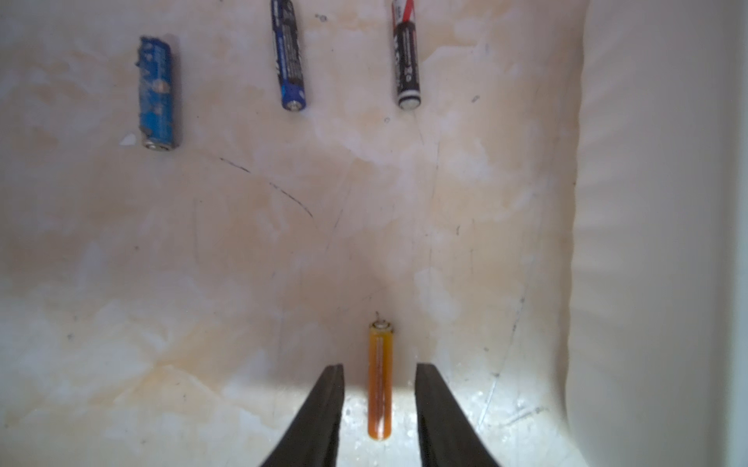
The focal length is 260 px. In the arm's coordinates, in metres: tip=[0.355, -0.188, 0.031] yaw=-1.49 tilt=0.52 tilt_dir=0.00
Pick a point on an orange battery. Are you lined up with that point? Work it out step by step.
Orange battery: pixel (380, 387)
Spot straight below the gripper: (376, 362)
Error right in the picture ~ 0.001 m
Error up in the picture ~ -0.010 m
Picture right, in the arm's axes = (cos(yaw), sin(yaw)) = (cos(-1.49), sin(-1.49)) = (0.081, -0.997)
Picture up, in the arm's axes = (-sin(yaw), cos(yaw)) = (0.997, 0.081)
Move = error right * picture right + error up * picture up = 0.001 * (0.081, -0.997) + (-0.010) * (0.997, 0.081) = (-0.010, -0.002) m
Goal = tip + move = (0.355, -0.188) + (-0.010, -0.002) = (0.345, -0.190) m
Length of the move = sqrt((-0.010)**2 + (-0.002)**2) = 0.010 m
Lined up (within 0.02 m)? 0.010 < 0.02, so yes
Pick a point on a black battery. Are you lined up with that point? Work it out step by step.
Black battery: pixel (405, 60)
Spot straight below the gripper: (376, 362)
Error right in the picture ~ 0.013 m
Error up in the picture ~ 0.119 m
Picture right, in the arm's axes = (cos(yaw), sin(yaw)) = (cos(-1.49), sin(-1.49)) = (0.081, -0.997)
Picture up, in the arm's axes = (-sin(yaw), cos(yaw)) = (0.997, 0.081)
Move = error right * picture right + error up * picture up = 0.013 * (0.081, -0.997) + 0.119 * (0.997, 0.081) = (0.120, -0.003) m
Goal = tip + move = (0.355, -0.188) + (0.120, -0.003) = (0.475, -0.191) m
Length of the move = sqrt(0.120**2 + (-0.003)**2) = 0.120 m
Lined up (within 0.02 m)? 0.120 >= 0.02, so no
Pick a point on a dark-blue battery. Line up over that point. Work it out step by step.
Dark-blue battery: pixel (289, 56)
Spot straight below the gripper: (376, 362)
Error right in the picture ~ -0.036 m
Error up in the picture ~ 0.120 m
Picture right, in the arm's axes = (cos(yaw), sin(yaw)) = (cos(-1.49), sin(-1.49)) = (0.081, -0.997)
Picture up, in the arm's axes = (-sin(yaw), cos(yaw)) = (0.997, 0.081)
Move = error right * picture right + error up * picture up = -0.036 * (0.081, -0.997) + 0.120 * (0.997, 0.081) = (0.117, 0.046) m
Goal = tip + move = (0.355, -0.188) + (0.117, 0.046) = (0.472, -0.142) m
Length of the move = sqrt(0.117**2 + 0.046**2) = 0.126 m
Lined up already (within 0.02 m)? 0.126 >= 0.02, so no
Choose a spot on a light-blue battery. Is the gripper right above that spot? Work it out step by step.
Light-blue battery: pixel (157, 92)
Spot straight below the gripper: (376, 362)
Error right in the picture ~ -0.091 m
Error up in the picture ~ 0.106 m
Picture right, in the arm's axes = (cos(yaw), sin(yaw)) = (cos(-1.49), sin(-1.49)) = (0.081, -0.997)
Picture up, in the arm's axes = (-sin(yaw), cos(yaw)) = (0.997, 0.081)
Move = error right * picture right + error up * picture up = -0.091 * (0.081, -0.997) + 0.106 * (0.997, 0.081) = (0.098, 0.099) m
Goal = tip + move = (0.355, -0.188) + (0.098, 0.099) = (0.453, -0.089) m
Length of the move = sqrt(0.098**2 + 0.099**2) = 0.139 m
Lined up (within 0.02 m)? 0.139 >= 0.02, so no
